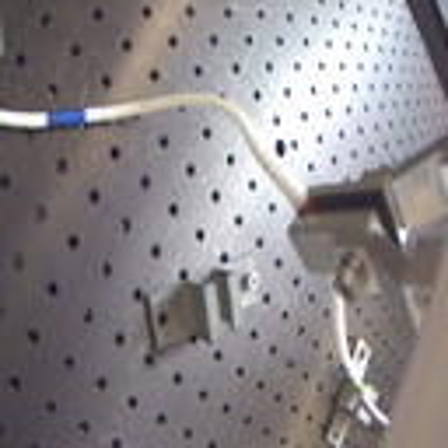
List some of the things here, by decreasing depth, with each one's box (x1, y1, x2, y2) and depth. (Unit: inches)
1. gray metal bracket: [326, 340, 371, 448], 13.8 in
2. gray metal bracket: [147, 256, 259, 350], 9.7 in

